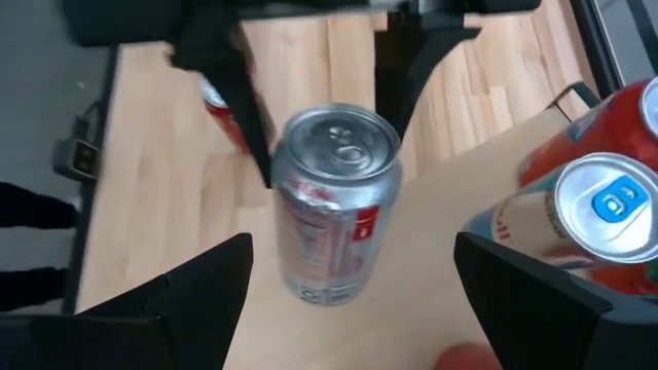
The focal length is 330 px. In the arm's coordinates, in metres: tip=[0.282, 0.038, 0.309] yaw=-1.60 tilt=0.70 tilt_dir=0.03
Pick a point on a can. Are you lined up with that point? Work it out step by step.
Can: pixel (332, 206)
Going straight down, the gripper lands at: (352, 265)
Error right in the image: about -0.009 m
Error up in the image: about 0.021 m
Image right, in the arm's axes = (cos(yaw), sin(yaw)) = (cos(-1.60), sin(-1.60)) = (-0.029, -1.000)
Image up, in the arm's axes = (-sin(yaw), cos(yaw)) = (1.000, -0.029)
Move = error right * image right + error up * image up = -0.009 * (-0.029, -1.000) + 0.021 * (1.000, -0.029) = (0.021, 0.008) m
Goal = tip + move = (0.282, 0.038) + (0.021, 0.008) = (0.303, 0.046) m
Length of the move = sqrt(0.021^2 + 0.008^2) = 0.022 m
Lined up (within 0.02 m)? 0.022 >= 0.02, so no
